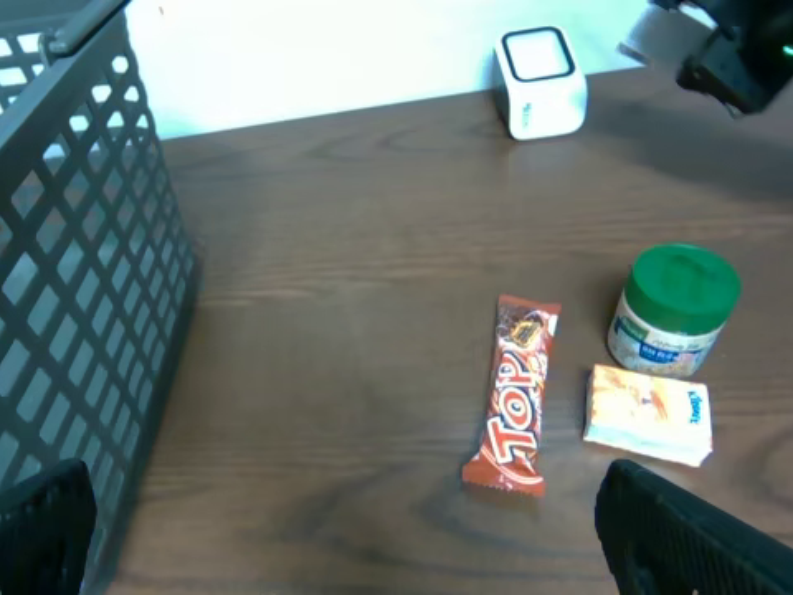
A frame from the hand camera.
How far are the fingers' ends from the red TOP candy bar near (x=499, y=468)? 30.1 centimeters
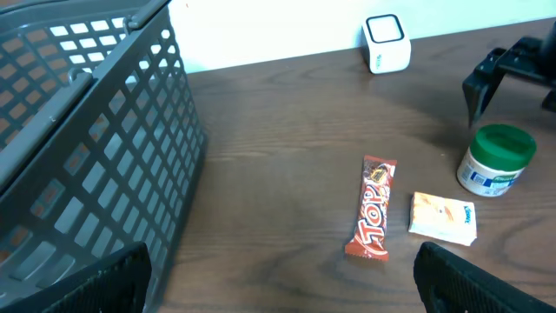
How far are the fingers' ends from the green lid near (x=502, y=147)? 38.2 centimeters
